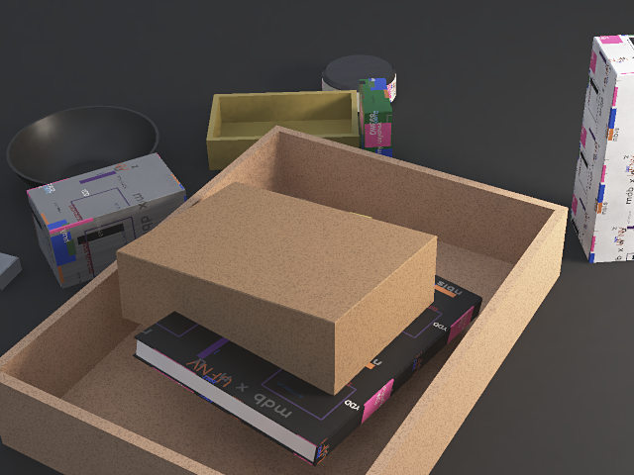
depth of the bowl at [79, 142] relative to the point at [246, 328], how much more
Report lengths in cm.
37.5
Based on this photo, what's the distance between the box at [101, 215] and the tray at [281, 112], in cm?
30.8
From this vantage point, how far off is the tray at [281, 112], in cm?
119.7
